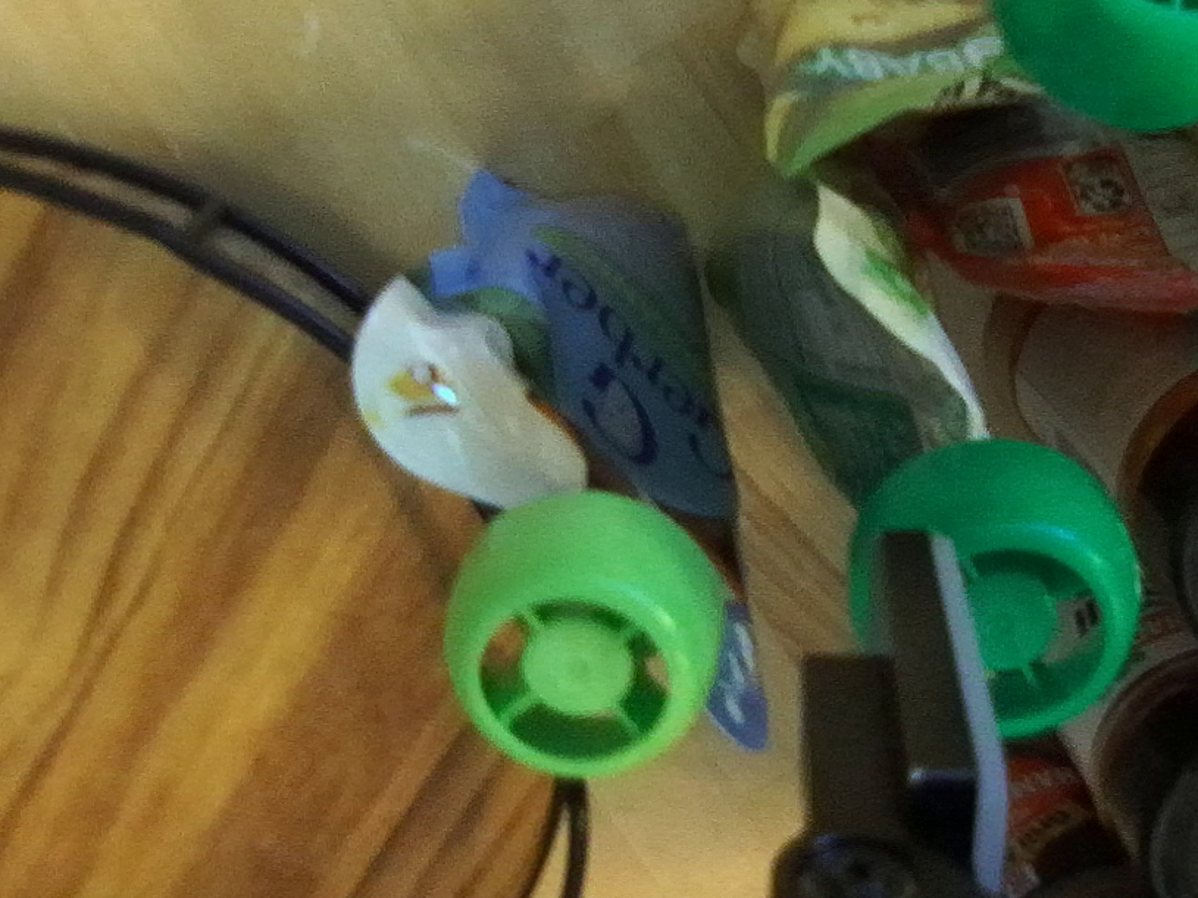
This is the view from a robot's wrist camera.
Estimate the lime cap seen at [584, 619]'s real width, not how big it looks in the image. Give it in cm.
3

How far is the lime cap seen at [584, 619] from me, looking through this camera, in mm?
170

